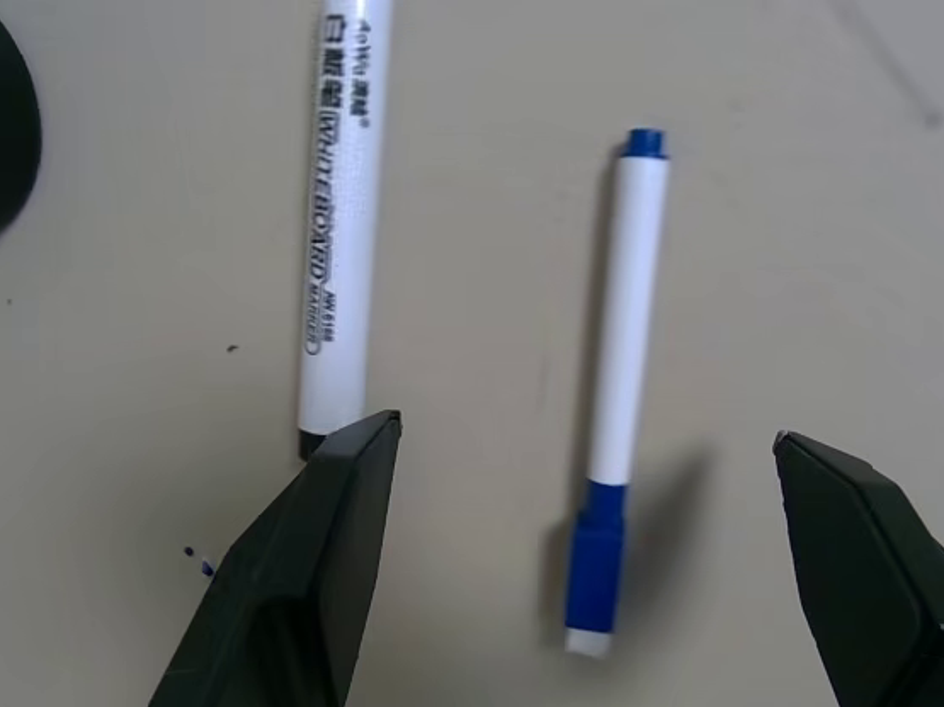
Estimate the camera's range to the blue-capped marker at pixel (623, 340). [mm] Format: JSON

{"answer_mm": 136}

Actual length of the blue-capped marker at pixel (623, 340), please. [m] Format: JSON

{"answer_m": 0.11}

